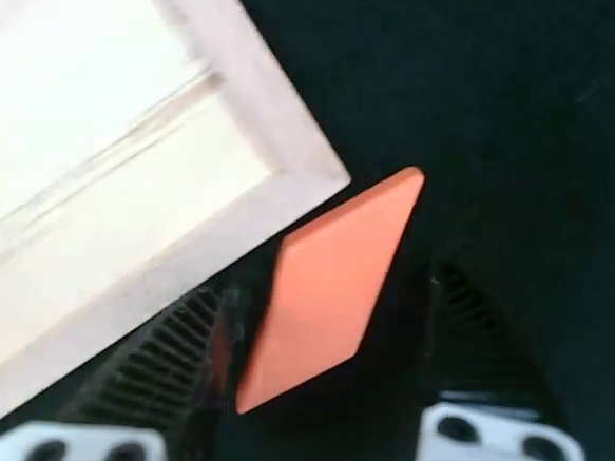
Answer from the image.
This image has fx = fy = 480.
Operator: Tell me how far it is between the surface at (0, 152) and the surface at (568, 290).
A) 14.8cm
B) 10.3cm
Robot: A)
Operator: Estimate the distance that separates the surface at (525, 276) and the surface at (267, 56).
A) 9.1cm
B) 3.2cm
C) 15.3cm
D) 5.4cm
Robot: A)
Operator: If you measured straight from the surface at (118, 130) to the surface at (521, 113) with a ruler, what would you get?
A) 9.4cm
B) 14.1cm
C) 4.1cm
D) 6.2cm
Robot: A)
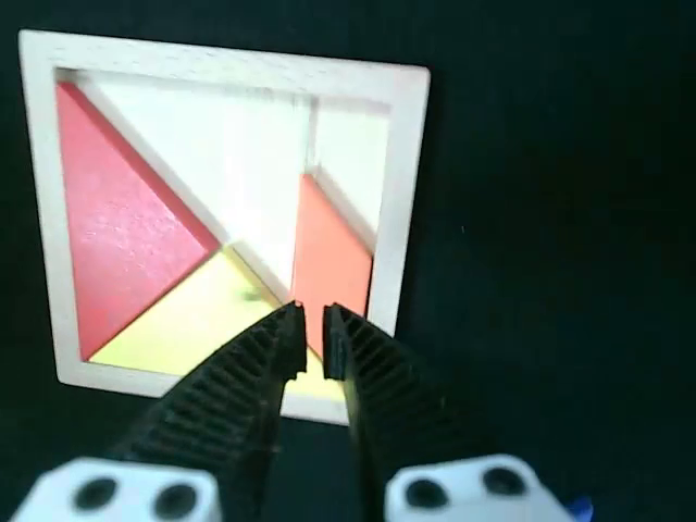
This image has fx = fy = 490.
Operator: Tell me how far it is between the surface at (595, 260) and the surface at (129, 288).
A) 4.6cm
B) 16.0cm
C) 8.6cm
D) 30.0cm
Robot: B)
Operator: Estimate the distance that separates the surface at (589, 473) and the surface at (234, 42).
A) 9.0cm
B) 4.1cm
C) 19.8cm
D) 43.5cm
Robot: C)
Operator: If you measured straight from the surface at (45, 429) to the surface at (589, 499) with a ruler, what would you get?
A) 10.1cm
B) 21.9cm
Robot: B)
